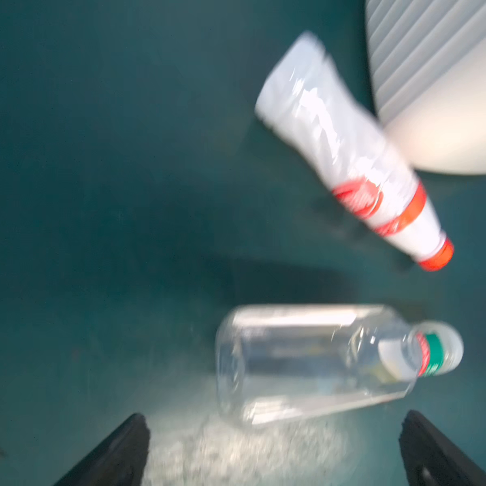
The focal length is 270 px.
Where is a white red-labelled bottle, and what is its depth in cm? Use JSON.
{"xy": [307, 107], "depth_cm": 17.5}
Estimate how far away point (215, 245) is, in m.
0.20
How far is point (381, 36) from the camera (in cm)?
23.6
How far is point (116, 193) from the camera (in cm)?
18.5
